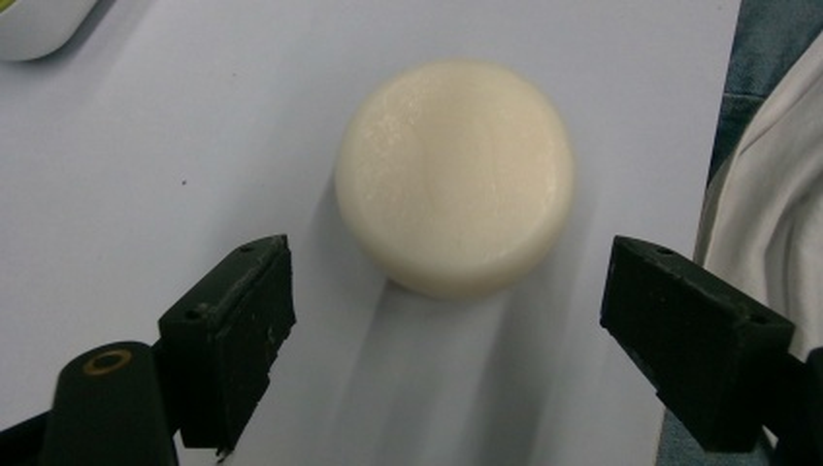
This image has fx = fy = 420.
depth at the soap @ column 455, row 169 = 10.9 centimetres
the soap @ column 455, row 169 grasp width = 6.2 centimetres
